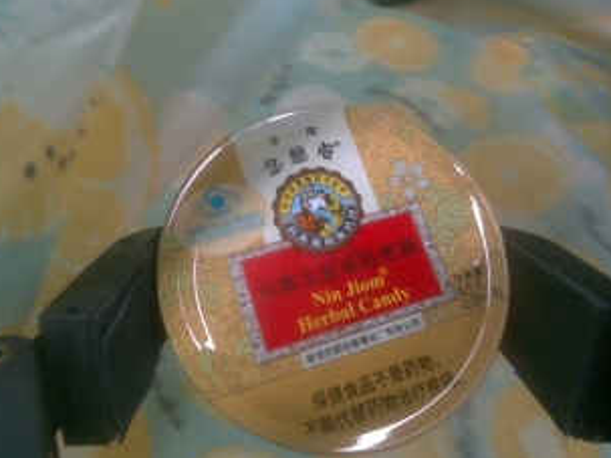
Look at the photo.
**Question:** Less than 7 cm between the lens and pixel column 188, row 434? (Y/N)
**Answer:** N.

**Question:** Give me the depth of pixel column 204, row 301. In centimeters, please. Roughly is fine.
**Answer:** 7

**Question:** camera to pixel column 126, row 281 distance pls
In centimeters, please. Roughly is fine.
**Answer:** 7

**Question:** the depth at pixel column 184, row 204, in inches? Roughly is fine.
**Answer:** 3

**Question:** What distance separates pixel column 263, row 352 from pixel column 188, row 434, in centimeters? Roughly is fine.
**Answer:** 11

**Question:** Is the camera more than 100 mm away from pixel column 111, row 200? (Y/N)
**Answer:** Y.

